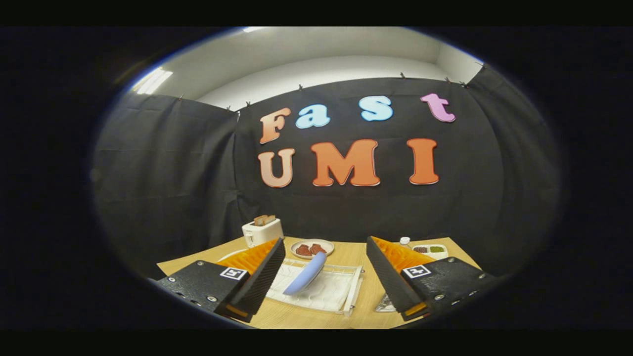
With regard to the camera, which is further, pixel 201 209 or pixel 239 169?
pixel 239 169

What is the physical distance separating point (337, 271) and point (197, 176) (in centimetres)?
111.4

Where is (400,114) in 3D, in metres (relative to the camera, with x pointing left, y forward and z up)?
(-0.438, 0.740, 0.441)

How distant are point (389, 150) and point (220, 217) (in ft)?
4.109

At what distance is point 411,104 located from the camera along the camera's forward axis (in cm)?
71.3

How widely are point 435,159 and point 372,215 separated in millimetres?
483

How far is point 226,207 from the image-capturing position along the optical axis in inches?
42.88

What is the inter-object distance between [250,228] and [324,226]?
1.392ft

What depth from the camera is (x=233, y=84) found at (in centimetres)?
136.1

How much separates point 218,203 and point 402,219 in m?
1.241

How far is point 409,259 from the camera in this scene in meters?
0.093

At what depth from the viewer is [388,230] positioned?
77.3cm

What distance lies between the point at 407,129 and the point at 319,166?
1.816 ft

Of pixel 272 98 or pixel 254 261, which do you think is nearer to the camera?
pixel 254 261

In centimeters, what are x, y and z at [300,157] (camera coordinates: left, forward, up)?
(12.4, 96.2, 18.5)

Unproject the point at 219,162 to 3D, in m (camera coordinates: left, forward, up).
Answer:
(0.802, 1.082, 0.200)

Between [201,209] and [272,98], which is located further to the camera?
[272,98]

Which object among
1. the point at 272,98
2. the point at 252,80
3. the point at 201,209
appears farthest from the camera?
the point at 252,80

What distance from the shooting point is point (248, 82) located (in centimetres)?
126.9

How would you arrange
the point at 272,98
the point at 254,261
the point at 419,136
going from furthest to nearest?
1. the point at 272,98
2. the point at 419,136
3. the point at 254,261

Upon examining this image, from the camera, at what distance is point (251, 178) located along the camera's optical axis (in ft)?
3.678

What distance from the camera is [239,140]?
1.183 metres

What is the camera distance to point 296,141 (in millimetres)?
972
